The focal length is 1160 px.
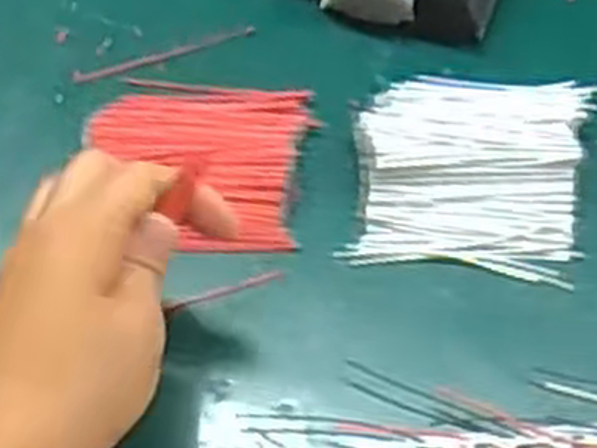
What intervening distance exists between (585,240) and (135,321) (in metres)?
0.19

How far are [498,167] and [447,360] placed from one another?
0.279 feet

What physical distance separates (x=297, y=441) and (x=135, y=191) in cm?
10.7

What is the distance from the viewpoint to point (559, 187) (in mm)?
464

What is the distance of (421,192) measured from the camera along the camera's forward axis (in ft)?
1.53

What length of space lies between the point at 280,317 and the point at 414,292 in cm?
5.3

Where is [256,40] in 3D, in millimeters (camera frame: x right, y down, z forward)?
(-19, -85, 534)

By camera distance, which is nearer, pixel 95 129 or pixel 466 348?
pixel 466 348

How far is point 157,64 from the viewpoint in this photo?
0.53m

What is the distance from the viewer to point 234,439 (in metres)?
0.42

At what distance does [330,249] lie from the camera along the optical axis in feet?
1.52

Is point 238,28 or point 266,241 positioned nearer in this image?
point 266,241

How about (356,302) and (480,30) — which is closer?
(356,302)

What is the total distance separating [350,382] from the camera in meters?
0.43

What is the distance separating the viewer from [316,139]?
1.620 feet

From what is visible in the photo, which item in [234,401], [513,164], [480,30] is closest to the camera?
[234,401]

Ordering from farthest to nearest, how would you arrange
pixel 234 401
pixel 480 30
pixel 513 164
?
pixel 480 30
pixel 513 164
pixel 234 401

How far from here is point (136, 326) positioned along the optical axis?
1.223 feet

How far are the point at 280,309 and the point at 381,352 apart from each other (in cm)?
4.3

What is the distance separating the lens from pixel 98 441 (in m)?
0.36

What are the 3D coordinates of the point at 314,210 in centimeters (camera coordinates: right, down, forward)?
(0.6, -0.5, 47.5)

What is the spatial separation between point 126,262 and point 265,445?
0.09 meters

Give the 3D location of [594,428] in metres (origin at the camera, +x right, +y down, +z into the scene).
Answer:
(0.105, 0.073, 0.411)
